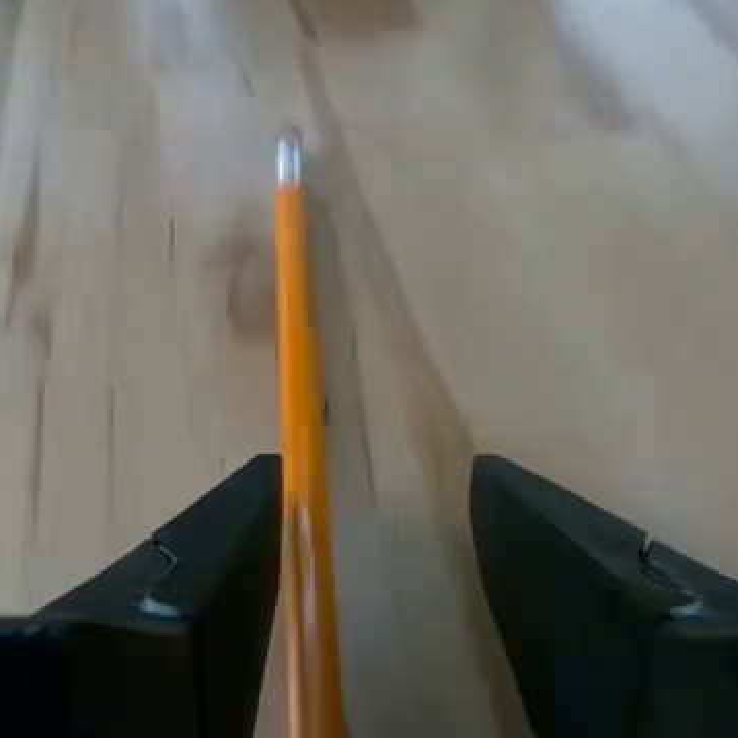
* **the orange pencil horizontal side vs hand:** Left.
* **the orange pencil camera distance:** 11 centimeters.
